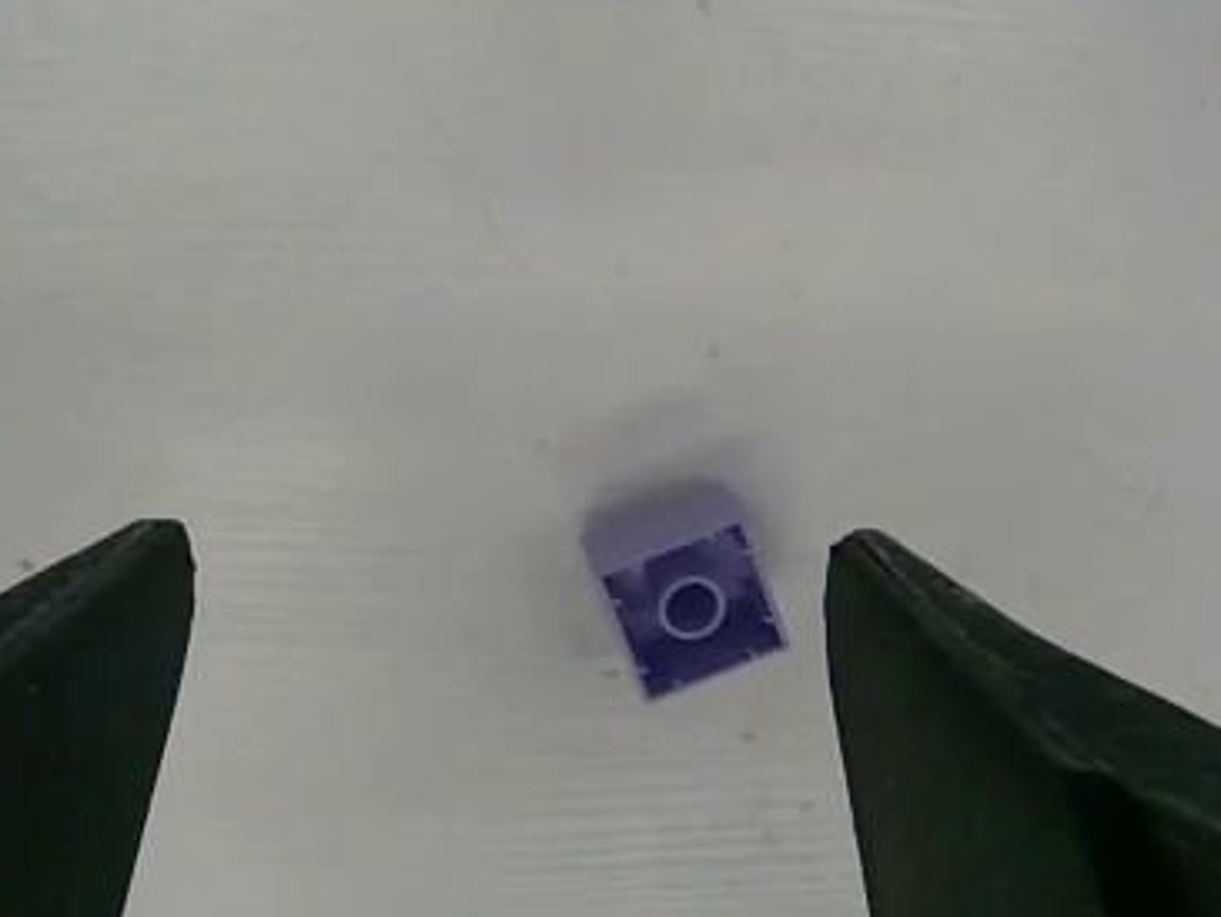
the purple brick breadth (cm) = 3.0
